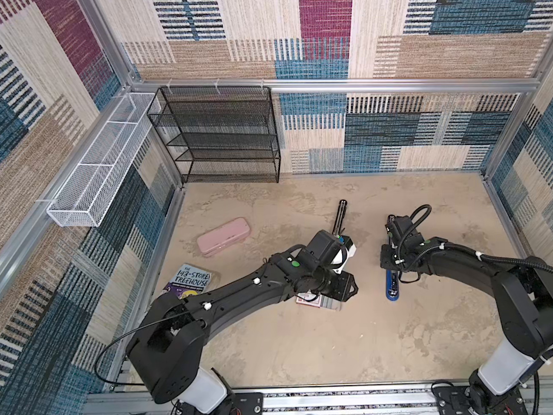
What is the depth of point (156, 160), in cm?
111.8
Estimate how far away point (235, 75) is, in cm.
95.9
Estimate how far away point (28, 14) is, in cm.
63.4
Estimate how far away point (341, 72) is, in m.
0.971
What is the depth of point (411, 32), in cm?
88.1
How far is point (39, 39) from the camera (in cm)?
65.8
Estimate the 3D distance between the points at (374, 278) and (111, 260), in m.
0.732
